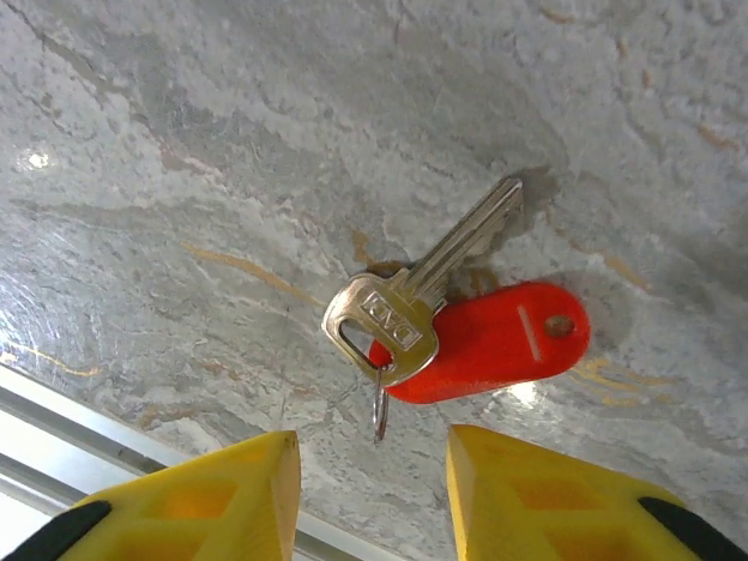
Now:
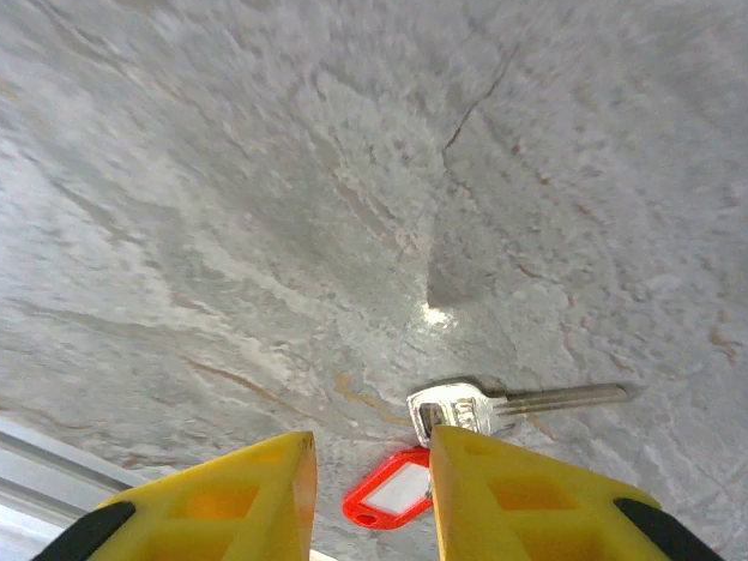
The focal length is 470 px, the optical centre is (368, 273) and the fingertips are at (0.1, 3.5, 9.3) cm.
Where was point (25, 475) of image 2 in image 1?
[36, 452]
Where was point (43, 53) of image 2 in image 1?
out of view
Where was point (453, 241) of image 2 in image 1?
out of view
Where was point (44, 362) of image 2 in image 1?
[49, 282]
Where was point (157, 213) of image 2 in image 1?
[137, 47]
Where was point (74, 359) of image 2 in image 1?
[77, 271]
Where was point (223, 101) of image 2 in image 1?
out of view
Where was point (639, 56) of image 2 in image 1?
out of view
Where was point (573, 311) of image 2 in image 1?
[628, 63]
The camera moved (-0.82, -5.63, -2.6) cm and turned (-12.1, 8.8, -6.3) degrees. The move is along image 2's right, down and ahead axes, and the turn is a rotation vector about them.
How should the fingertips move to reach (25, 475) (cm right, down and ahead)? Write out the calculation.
Match in image 1: (36, 452)
Lens distortion: small
With the camera's turn undone = (36, 452) rotated by (12.1, -8.8, 6.3) degrees = (-79, 318)
Parallax in y = 318 - 475 = -157 px
Pixels from centre = 318 - 273 = 45 px
Depth = (focal length × move down - pixels from centre × move ahead) / parallax = (470 × (-5.63) - 45 × (-2.6)) / (-157) = (-2646.1 - (-117)) / (-157) = -2529.1 / (-157) = 16.1 cm
Right of the camera ≈ -11.9 cm
Down from the camera ≈ 7.0 cm
Offset = (right, down, depth) - fingertips = (-11.9, 7.0, 16.1) - (0.1, 3.5, 9.3) = (-12.0, 3.5, 6.8) cm
Between the fingers? no
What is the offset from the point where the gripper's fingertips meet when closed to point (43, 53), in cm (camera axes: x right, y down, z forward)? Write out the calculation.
Match in image 1: out of view, so can't triangulate
Estimated depth ≈ 8.4 cm
Right of the camera = (x - centre x) × depth / focal length = (43 - 368) × 8.4 / 470 = -5.8 cm
Down from the camera = (y - centre y) × depth / focal length = (53 - 273) × 8.4 / 470 = -3.9 cm
Offset = (right, down, depth) - fingertips = (-5.8, -3.9, 8.4) - (0.1, 3.5, 9.3) = (-5.9, -7.4, -0.9) cm
Between the fingers? no
